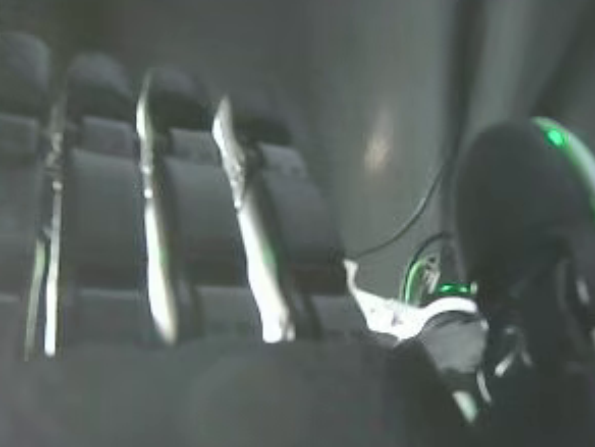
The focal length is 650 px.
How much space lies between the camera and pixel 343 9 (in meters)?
0.765

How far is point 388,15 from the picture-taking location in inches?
30.04

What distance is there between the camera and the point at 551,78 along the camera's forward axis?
77.3 cm

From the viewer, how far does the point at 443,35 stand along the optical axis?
76.6 centimetres

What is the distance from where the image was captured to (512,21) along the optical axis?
0.751m

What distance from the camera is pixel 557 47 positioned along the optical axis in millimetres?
759

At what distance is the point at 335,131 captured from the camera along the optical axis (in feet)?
2.710

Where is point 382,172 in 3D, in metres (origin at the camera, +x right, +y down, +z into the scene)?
(0.109, -0.065, 0.841)

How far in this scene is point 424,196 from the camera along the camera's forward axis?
0.846m

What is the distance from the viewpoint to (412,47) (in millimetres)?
775
